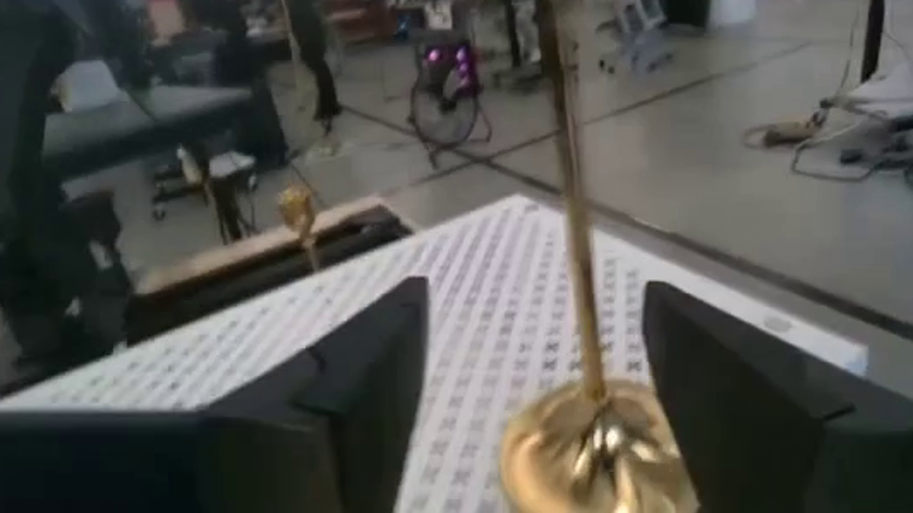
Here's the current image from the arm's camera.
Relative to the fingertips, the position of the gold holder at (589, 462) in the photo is lower.
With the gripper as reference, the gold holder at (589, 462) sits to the right.
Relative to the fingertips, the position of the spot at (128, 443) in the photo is lower.
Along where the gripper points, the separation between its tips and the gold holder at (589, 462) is 1.4 inches.
